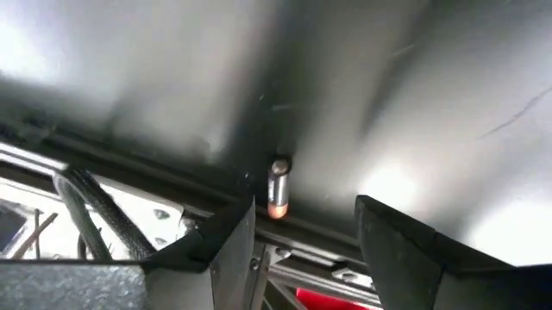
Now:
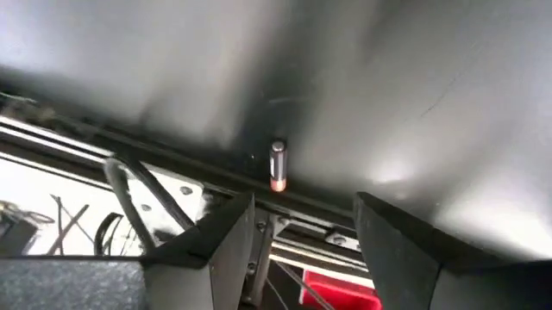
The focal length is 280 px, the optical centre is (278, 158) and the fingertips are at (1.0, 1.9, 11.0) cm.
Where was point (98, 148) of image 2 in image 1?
[47, 158]
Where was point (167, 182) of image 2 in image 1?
[137, 204]
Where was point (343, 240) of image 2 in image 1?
[355, 277]
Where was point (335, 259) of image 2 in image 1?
[341, 289]
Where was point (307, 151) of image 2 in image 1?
[314, 171]
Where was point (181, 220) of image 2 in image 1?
[146, 251]
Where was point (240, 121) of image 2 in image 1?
[232, 131]
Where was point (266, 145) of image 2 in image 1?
[264, 163]
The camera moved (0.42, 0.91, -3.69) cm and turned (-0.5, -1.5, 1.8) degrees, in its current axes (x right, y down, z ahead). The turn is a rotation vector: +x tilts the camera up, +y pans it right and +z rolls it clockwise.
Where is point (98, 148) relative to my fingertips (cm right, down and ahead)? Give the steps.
Match in image 1: (47, 158)
Lens distortion: small
With the camera's turn undone = (47, 158) rotated by (0.5, 1.5, -1.8) degrees = (59, 163)
Disparity in x = 59 − 98 = -39 px
Pixels from centre = 59 − 278 = -219 px
Depth = (focal length × move right − pixels from centre × move ahead) / disparity = (280 × 0.42 − (-219) × (-3.69)) / (-39) = (117.6 − 808.11) / (-39) = -690.51 / (-39) = 17.7 cm
Right of the camera = (x − centre x) × depth / focal length = (98 − 278) × 17.7 / 280 = -11.4 cm
Down from the camera = (y − centre y) × depth / focal length = (148 − 158) × 17.7 / 280 = -0.6 cm
Offset = (right, down, depth) − fingertips = (-11.4, -0.6, 17.7) − (1.0, 1.9, 11.0) = (-12.4, -2.5, 6.7) cm
Between the fingers? no
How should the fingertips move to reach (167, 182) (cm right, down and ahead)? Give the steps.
Match in image 1: (137, 204)
Lens distortion: small
With the camera's turn undone = (137, 204) rotated by (0.5, 1.5, -1.8) degrees = (148, 205)
Disparity in y = 205 − 182 = 23 px
Pixels from centre = 205 − 158 = 47 px
Depth = (focal length × move down − pixels from centre × move ahead) / disparity = (280 × 0.91 − 47 × (-3.69)) / 23 = (254.8 − (-173.43)) / 23 = 428.23 / 23 = 18.6 cm
Right of the camera = (x − centre x) × depth / focal length = (167 − 278) × 18.6 / 280 = -7.4 cm
Down from the camera = (y − centre y) × depth / focal length = (182 − 158) × 18.6 / 280 = 1.6 cm
Offset = (right, down, depth) − fingertips = (-7.4, 1.6, 18.6) − (1.0, 1.9, 11.0) = (-8.4, -0.3, 7.6) cm
Between the fingers? no
